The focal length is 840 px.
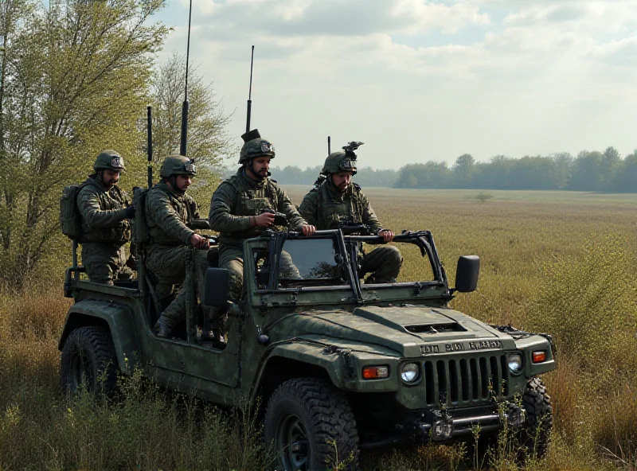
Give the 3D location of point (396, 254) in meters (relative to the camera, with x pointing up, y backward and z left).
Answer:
(-0.15, -6.59, -0.61)

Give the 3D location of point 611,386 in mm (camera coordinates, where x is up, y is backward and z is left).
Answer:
(-1444, -8008, -2808)

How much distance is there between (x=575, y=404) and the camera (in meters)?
6.98

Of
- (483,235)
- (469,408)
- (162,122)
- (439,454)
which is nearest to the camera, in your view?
(469,408)

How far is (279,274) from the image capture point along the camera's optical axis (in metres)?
6.06

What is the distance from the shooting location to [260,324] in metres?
5.92

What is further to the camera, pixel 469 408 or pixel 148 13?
pixel 148 13

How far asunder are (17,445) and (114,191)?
3773 mm

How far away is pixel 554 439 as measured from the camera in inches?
240

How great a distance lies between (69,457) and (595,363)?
5.76m

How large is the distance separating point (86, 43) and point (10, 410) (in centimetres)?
960

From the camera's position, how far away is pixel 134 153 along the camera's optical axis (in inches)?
600

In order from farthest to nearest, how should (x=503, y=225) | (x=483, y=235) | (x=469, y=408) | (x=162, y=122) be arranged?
1. (x=503, y=225)
2. (x=483, y=235)
3. (x=162, y=122)
4. (x=469, y=408)

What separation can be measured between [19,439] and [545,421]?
146 inches

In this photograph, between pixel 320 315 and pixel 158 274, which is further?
pixel 158 274

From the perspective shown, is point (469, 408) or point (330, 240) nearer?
point (469, 408)

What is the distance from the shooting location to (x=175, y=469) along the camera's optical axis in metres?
5.48

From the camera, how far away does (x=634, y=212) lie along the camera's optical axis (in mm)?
64562

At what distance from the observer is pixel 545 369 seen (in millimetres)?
5520

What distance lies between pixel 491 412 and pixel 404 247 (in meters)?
19.6

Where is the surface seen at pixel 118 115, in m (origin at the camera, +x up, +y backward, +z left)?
(2.11, -14.77, 3.53)

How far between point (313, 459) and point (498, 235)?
100.0 feet

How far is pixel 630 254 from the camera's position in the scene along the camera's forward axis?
10.6 meters
